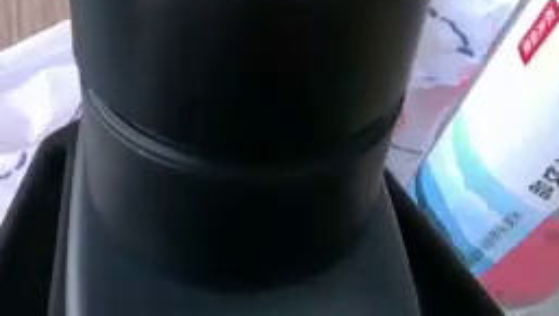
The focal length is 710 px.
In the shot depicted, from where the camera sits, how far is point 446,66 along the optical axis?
0.977 feet

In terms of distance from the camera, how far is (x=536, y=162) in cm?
17.9

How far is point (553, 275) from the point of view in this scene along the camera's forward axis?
0.691 feet

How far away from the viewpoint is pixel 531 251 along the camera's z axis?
0.20m

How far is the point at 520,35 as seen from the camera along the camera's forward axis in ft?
0.56

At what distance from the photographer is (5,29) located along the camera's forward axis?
307 millimetres

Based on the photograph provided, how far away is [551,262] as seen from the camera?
0.670 ft

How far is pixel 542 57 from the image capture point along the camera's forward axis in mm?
166
